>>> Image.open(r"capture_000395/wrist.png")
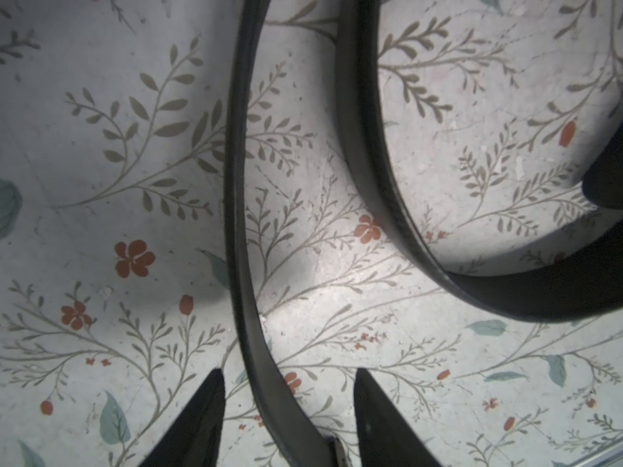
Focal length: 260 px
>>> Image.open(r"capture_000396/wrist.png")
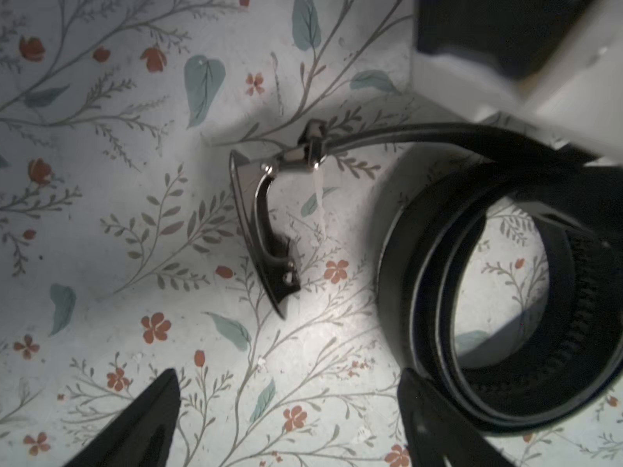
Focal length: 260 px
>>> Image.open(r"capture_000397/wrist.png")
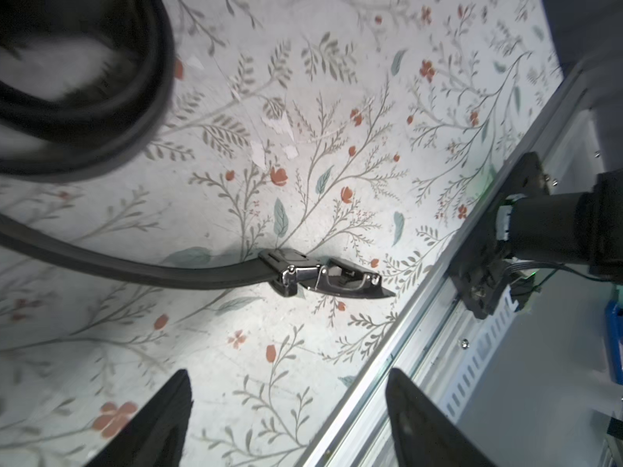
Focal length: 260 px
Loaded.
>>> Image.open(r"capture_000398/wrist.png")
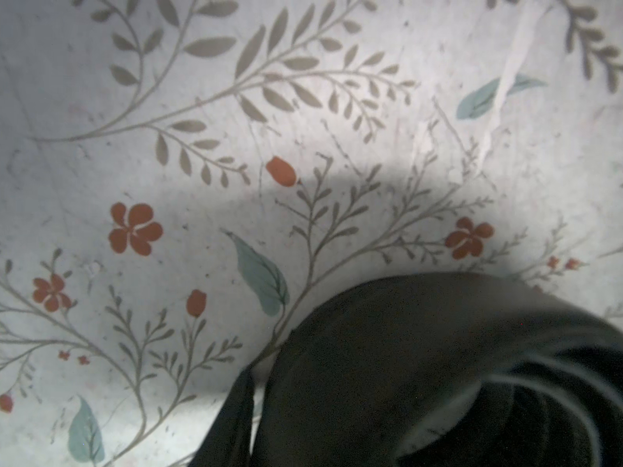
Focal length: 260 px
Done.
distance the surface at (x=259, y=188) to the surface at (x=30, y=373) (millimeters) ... 104
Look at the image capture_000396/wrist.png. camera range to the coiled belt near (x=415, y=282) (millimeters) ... 125
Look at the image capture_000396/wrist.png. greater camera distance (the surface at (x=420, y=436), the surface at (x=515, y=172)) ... surface at (x=515, y=172)
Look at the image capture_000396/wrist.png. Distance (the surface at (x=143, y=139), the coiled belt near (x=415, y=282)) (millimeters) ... 147
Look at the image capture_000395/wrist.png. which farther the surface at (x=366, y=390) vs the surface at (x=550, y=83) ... surface at (x=550, y=83)
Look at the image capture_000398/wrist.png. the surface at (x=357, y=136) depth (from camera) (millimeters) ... 76
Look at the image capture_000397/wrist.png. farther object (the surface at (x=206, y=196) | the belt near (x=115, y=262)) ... surface at (x=206, y=196)
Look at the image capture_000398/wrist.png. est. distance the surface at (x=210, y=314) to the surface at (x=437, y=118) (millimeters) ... 90
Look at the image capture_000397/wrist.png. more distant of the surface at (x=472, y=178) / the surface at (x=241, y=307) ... surface at (x=472, y=178)
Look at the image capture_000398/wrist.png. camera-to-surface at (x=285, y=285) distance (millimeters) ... 86
